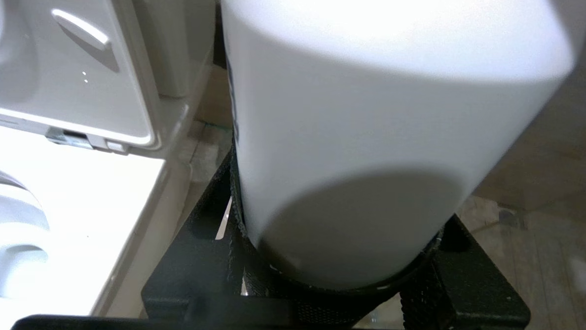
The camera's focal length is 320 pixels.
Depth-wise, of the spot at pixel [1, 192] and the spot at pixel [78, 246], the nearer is the spot at pixel [78, 246].
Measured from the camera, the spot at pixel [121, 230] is 0.38 meters away.
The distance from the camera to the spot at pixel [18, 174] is 0.39 meters.
